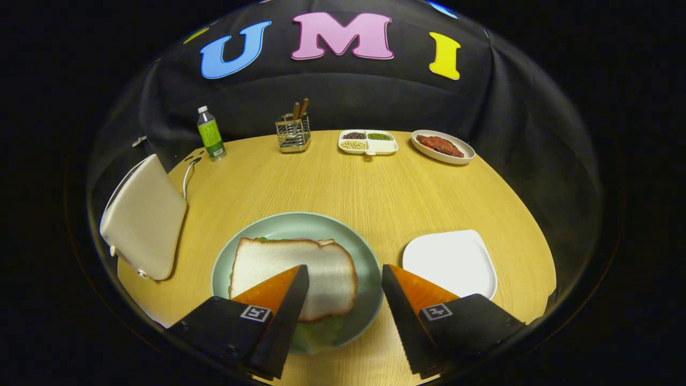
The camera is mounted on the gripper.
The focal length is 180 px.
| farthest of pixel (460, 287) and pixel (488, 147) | pixel (488, 147) |
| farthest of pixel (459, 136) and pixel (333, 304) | pixel (459, 136) |
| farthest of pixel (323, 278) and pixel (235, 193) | pixel (235, 193) |
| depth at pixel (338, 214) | 11 inches |
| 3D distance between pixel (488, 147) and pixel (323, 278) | 35 inches |
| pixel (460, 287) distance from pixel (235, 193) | 17 inches |
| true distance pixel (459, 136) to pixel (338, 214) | 29 inches |
